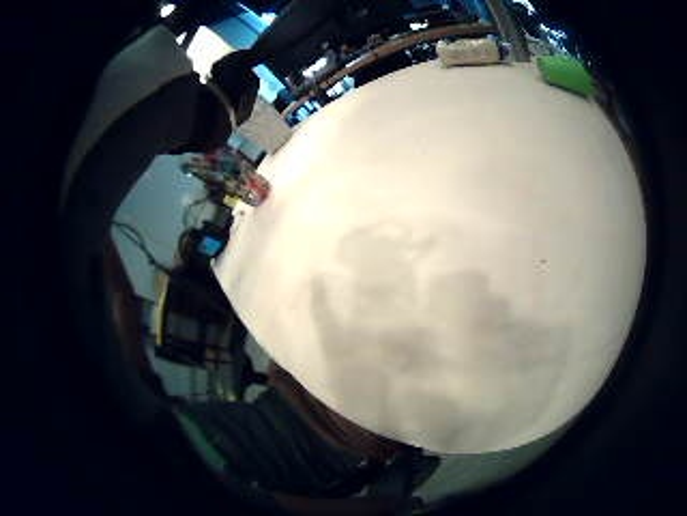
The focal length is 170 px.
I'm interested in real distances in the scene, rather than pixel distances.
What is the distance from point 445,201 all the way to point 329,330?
0.153 meters

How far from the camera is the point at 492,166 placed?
0.116 m

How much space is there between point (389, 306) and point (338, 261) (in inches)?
2.78

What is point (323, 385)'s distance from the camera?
0.393 feet

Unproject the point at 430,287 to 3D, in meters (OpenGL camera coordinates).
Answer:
(0.061, -0.038, -0.110)

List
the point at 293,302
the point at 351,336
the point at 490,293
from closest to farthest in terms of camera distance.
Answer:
the point at 490,293 → the point at 351,336 → the point at 293,302

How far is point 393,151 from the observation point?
0.197 metres

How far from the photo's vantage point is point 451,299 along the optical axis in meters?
0.098

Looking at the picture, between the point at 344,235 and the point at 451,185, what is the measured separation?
118 mm

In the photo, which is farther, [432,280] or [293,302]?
[293,302]

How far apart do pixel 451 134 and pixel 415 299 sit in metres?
0.188

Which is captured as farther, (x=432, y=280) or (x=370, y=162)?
(x=370, y=162)

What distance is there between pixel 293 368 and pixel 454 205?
0.226 metres

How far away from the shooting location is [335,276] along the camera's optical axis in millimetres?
161

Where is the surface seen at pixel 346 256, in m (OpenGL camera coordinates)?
(0.000, -0.022, -0.165)

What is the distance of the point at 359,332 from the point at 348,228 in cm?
10.3

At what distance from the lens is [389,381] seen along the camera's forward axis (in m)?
0.097

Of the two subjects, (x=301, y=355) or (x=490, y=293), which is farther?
(x=301, y=355)

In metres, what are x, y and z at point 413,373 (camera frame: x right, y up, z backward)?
(0.048, -0.100, -0.092)

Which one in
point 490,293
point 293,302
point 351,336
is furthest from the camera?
point 293,302

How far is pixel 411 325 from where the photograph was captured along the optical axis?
0.343 ft

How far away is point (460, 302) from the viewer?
9.4 cm

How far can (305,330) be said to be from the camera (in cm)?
15.3
